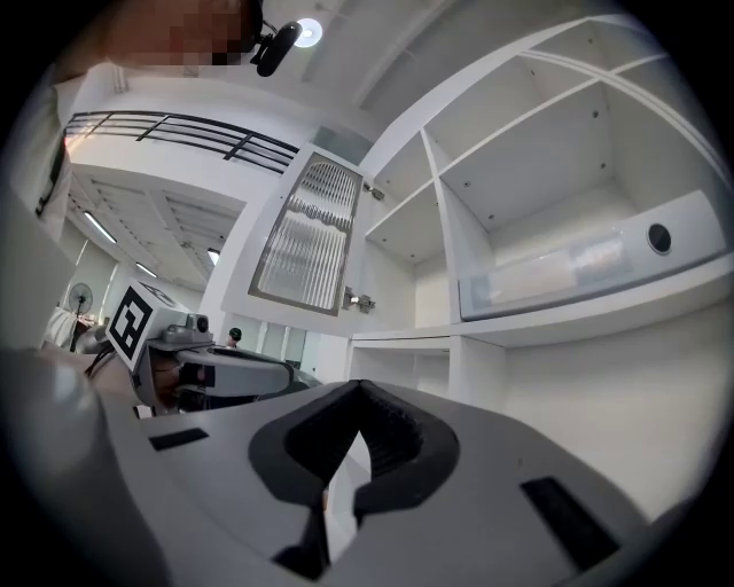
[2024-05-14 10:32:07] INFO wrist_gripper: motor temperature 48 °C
- The point at column 326, row 209 is how far from the camera, in centimetres? A rough figure will do. Answer in JSON.
- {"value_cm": 48}
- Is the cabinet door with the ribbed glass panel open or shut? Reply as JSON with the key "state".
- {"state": "open"}
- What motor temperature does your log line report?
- The log line reports a motor temperature of 48 °C.
- Of the point at column 471, row 240 and the point at column 509, row 333, which one is farther from the camera? Answer in JSON.
- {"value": "point at column 471, row 240"}
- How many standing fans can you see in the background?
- One fan
- From where this photo was taken, how far away is the point at column 299, row 139, in centimetres? A rough figure will do. Answer in JSON.
- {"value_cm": 197}
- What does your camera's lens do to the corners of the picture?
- The corners are darkened to black by the round fisheye view.
- Which is at less depth: the point at column 252, row 217 or the door at column 304, row 235? Answer in JSON.
- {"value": "door at column 304, row 235"}
